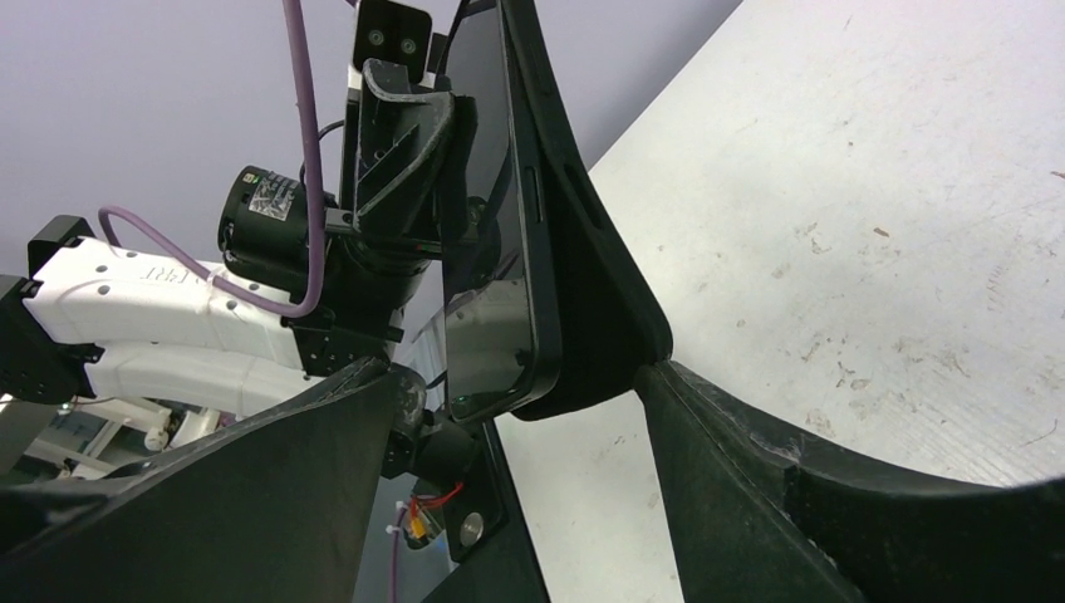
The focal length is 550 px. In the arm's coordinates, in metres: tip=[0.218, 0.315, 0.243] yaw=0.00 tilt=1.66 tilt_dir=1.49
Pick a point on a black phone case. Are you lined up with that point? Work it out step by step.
Black phone case: pixel (612, 317)
Spot straight below the gripper: (517, 367)
Gap right in the image ≈ 0.027 m
Gap up in the image ≈ 0.006 m
Image right, in the arm's axes = (cos(yaw), sin(yaw)) = (cos(0.00), sin(0.00)) = (1.000, 0.000)
Image up, in the arm's axes = (-sin(yaw), cos(yaw)) = (0.000, 1.000)
Move = gap right × image right + gap up × image up = 0.027 × (1.000, 0.000) + 0.006 × (0.000, 1.000) = (0.027, 0.006) m
New position = tip + move = (0.218, 0.315) + (0.027, 0.006) = (0.245, 0.321) m
Length of the move = √(0.027² + 0.006²) = 0.028 m
Lined up (within 0.02 m)? 0.028 ≥ 0.02, so no
